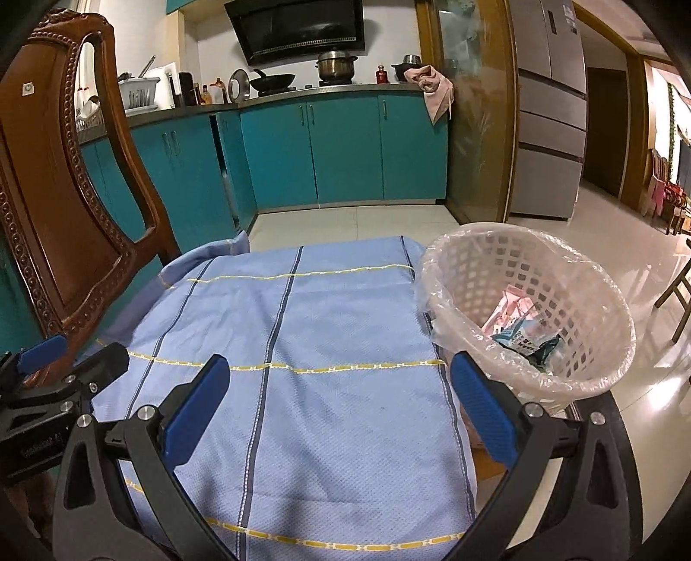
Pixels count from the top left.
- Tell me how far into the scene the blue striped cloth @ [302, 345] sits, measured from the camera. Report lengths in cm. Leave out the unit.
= 26
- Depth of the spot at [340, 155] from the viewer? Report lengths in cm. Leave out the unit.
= 149
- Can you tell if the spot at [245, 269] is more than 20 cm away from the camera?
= Yes
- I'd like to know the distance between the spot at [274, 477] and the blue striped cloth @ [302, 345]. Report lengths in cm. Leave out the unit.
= 14
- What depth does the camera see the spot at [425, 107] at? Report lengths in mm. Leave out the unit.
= 1266
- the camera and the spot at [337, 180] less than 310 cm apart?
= Yes
